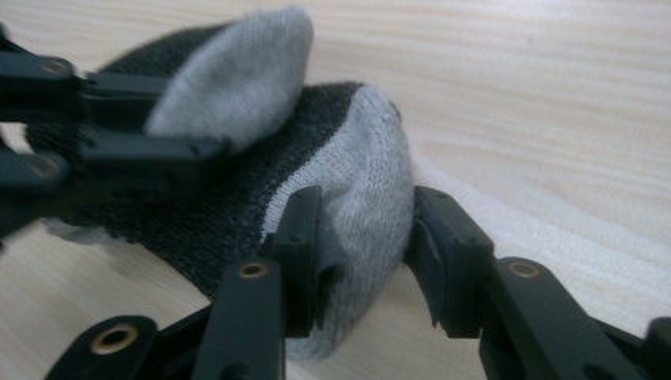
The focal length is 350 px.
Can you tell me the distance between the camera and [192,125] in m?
0.099

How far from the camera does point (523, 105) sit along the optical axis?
0.155 m

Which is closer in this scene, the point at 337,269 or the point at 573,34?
the point at 337,269

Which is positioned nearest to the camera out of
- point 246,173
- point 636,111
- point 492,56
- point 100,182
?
point 100,182

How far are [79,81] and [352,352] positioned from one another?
0.468 ft

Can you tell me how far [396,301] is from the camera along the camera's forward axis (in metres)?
0.151

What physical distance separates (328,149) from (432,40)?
10.8 cm

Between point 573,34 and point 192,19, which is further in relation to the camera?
point 192,19

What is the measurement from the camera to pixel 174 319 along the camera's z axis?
0.177 meters

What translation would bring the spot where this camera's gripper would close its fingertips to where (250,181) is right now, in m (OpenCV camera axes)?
(-0.037, -0.009, 0.004)

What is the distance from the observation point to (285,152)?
118 mm

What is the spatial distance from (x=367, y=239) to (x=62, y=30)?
34.8 cm

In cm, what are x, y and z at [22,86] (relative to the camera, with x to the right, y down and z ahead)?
(-9.6, -3.2, 10.5)

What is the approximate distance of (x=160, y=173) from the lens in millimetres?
90

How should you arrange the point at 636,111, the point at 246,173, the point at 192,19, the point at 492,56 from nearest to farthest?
the point at 246,173 < the point at 636,111 < the point at 492,56 < the point at 192,19

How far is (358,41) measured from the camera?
0.193 metres

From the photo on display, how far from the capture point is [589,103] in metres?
0.147

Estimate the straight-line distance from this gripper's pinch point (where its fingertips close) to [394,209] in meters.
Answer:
0.023

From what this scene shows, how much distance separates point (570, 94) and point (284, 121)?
12.6 cm

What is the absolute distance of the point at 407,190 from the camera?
95 mm

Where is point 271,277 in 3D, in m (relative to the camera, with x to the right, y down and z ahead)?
(-0.012, 0.017, 0.065)

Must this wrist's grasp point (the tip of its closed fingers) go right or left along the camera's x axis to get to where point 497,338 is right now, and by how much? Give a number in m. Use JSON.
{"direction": "right", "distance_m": 0.022}

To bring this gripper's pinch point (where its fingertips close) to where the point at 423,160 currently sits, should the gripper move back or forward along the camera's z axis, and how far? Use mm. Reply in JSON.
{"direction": "forward", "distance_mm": 51}

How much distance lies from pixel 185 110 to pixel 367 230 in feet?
0.200

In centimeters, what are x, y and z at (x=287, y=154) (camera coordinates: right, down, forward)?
(-1.6, -1.2, 11.7)

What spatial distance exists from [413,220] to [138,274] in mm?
169

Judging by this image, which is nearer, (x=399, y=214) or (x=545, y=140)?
(x=399, y=214)
